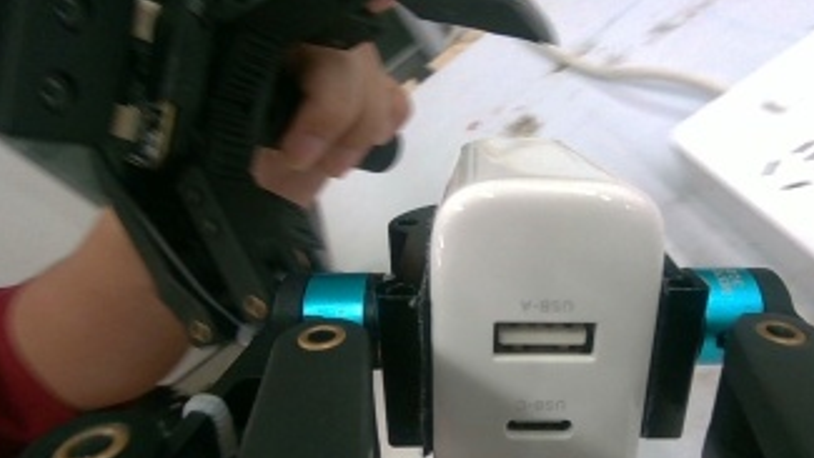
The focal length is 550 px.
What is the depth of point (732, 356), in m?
0.077
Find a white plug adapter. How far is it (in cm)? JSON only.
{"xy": [547, 234], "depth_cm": 7.7}
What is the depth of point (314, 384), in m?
0.066
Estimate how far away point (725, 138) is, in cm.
23.0
